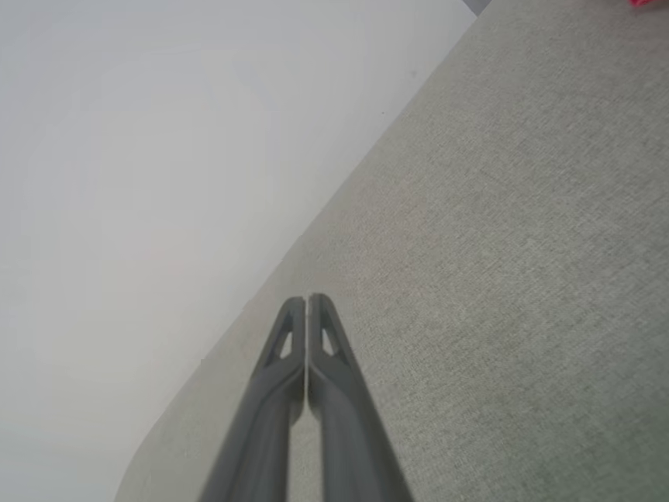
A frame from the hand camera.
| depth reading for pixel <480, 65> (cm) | 31.2 |
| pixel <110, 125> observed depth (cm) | 49.4 |
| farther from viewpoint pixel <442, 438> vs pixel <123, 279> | pixel <123, 279> |
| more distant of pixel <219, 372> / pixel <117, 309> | pixel <117, 309> |
